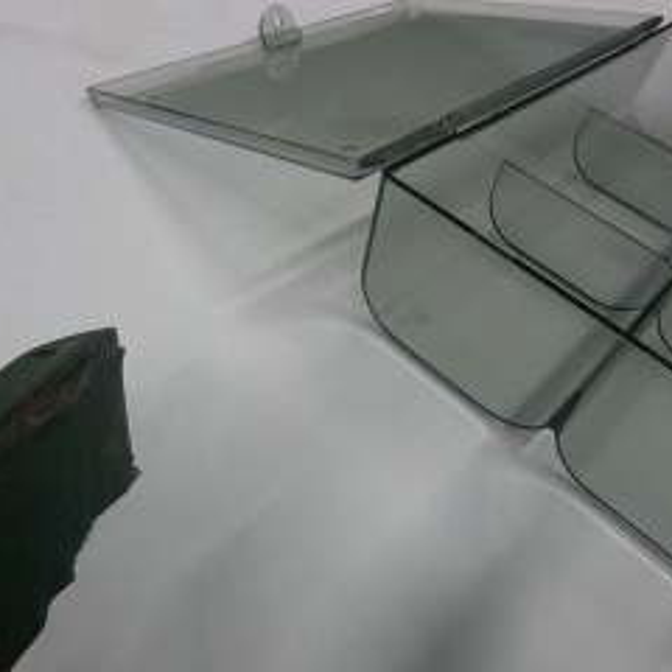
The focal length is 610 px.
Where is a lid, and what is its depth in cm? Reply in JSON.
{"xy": [340, 93], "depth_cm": 24.0}
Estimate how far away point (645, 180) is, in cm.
23.3
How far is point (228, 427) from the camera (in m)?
0.135
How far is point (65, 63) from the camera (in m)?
0.221
